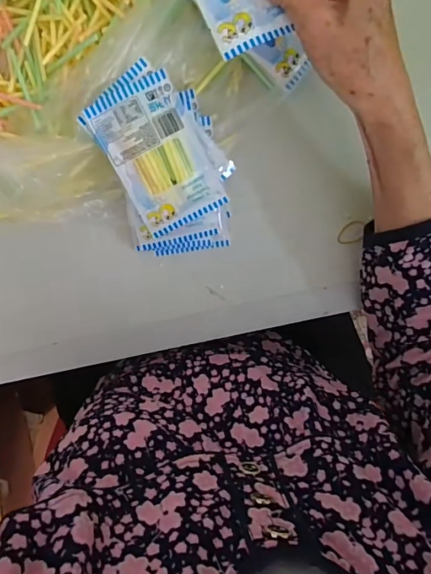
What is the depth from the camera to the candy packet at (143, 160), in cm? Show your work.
Edges: (113, 83), (200, 217)
True span across the view ≈ 11.8 cm
Apparent span = sqrt((200 - 113)^2 + (217 - 83)^2) = 160 px
Focal length ≈ 440 px
Distance = focal length * true span / apparent span = 440 * 11.8 / 160 = 32.5 cm
